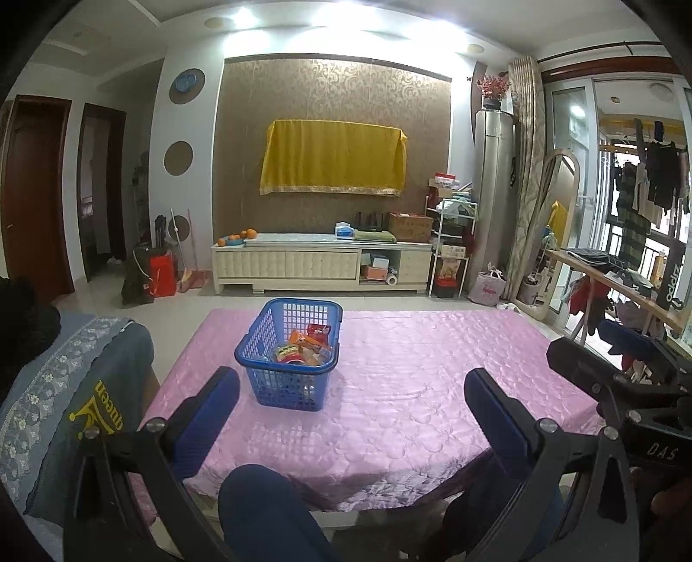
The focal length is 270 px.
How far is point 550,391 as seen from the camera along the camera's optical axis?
50.3cm

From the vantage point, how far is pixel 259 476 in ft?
0.886

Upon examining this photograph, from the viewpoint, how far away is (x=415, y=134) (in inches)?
78.60

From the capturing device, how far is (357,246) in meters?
1.961

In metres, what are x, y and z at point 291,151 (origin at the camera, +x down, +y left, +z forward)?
(-1.093, 0.462, 1.859)

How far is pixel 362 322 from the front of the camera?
2.685 feet

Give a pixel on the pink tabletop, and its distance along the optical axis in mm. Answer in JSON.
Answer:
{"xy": [433, 381], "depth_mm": 574}

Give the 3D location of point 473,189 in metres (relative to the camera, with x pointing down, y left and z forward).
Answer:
(-0.881, -1.080, 2.034)

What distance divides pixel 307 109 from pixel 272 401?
2.180 m

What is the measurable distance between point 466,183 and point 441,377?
2.211 meters

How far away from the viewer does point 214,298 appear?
187.6 centimetres

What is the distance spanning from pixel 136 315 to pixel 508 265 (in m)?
3.118

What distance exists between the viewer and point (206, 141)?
1.747 meters

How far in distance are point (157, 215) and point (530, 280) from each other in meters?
3.591

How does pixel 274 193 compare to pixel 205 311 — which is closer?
pixel 205 311

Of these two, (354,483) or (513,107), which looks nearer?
(354,483)

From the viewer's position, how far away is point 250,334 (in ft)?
1.612

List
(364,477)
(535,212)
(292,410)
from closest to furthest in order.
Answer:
(364,477), (292,410), (535,212)
